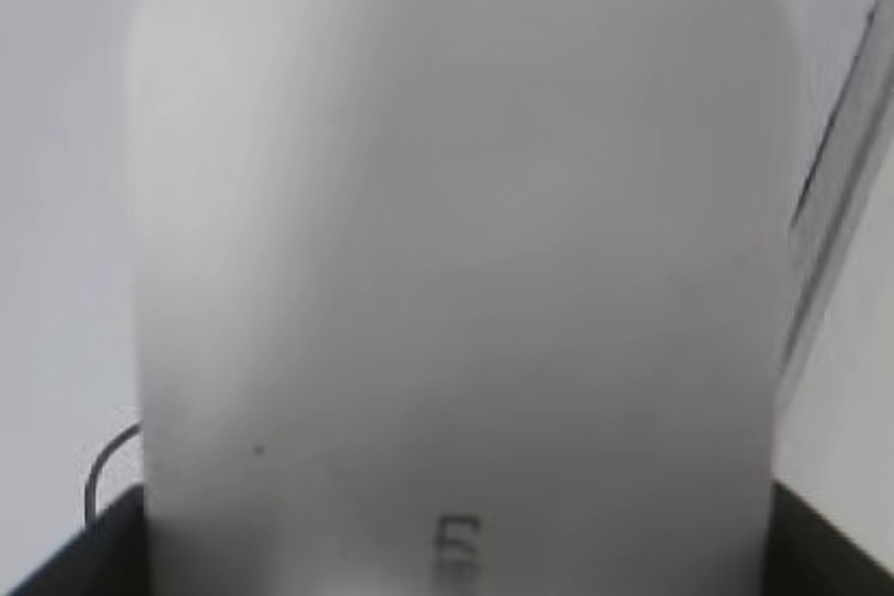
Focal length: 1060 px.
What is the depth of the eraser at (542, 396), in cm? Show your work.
Real span ≈ 5.8 cm
Opposite edges: (142, 396), (771, 396)
Span in the image = 771 - 142 = 629 px
Depth = focal length * real span / span in the image = 1060 * 5.8 / 629 = 9.8 cm
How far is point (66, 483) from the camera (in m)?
0.307
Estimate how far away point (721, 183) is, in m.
0.094
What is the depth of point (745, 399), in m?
0.099
